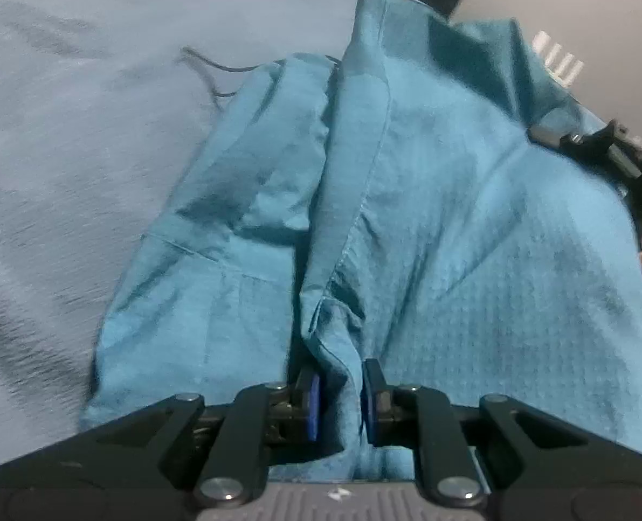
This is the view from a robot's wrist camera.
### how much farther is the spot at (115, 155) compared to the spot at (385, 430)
around 10 cm

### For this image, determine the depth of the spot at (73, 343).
around 13 cm

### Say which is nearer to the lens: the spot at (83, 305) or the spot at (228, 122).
the spot at (83, 305)

